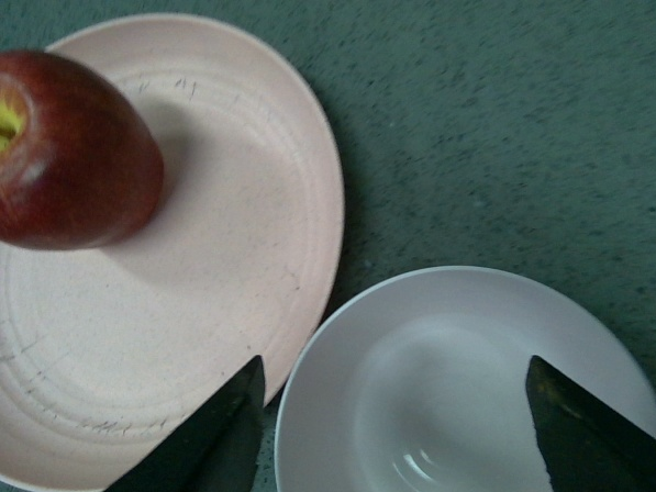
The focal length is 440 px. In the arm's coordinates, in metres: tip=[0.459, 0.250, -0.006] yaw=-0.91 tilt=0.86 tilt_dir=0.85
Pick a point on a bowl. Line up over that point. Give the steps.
Bowl: pixel (440, 407)
Going straight down, the gripper lands at: (413, 387)
Gap right in the image ≈ 0.010 m
Gap up in the image ≈ -0.008 m
Image right, in the arm's axes = (cos(yaw), sin(yaw)) = (cos(-0.91), sin(-0.91)) = (0.614, -0.790)
Image up, in the arm's axes = (-sin(yaw), cos(yaw)) = (0.790, 0.614)
Move = gap right × image right + gap up × image up = 0.010 × (0.614, -0.790) + (-0.008) × (0.790, 0.614) = (0.000, -0.013) m
New position = tip + move = (0.459, 0.250) + (0.000, -0.013) = (0.459, 0.237) m
Distance to move = √(0.000² + (-0.013)²) = 0.013 m
Lined up before moving (within 0.02 m)? 0.013 < 0.02, so yes
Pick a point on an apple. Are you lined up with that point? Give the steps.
Apple: pixel (71, 154)
Going straight down, the gripper lands at: (413, 387)
Gap right in the image ≈ -0.117 m
Gap up in the image ≈ 0.079 m
Image right, in the arm's axes = (cos(yaw), sin(yaw)) = (cos(-0.91), sin(-0.91)) = (0.614, -0.790)
Image up, in the arm's axes = (-sin(yaw), cos(yaw)) = (0.790, 0.614)
Move = gap right × image right + gap up × image up = -0.117 × (0.614, -0.790) + 0.079 × (0.790, 0.614) = (-0.009, 0.141) m
New position = tip + move = (0.459, 0.250) + (-0.009, 0.141) = (0.450, 0.391) m
Distance to move = √((-0.009)² + 0.141²) = 0.141 m
Lined up (within 0.02 m)? 0.141 ≥ 0.02, so no
